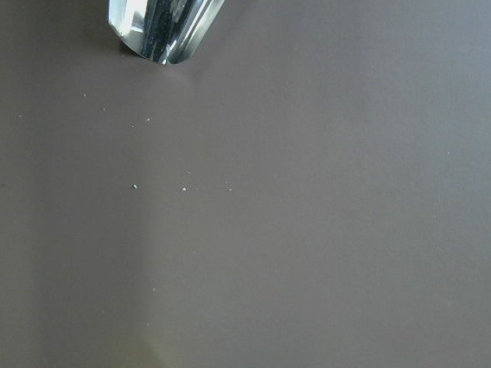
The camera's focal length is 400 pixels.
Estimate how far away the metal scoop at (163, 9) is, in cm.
29.5
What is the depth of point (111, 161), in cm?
32.5
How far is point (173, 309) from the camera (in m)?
0.337
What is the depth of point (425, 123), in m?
0.332
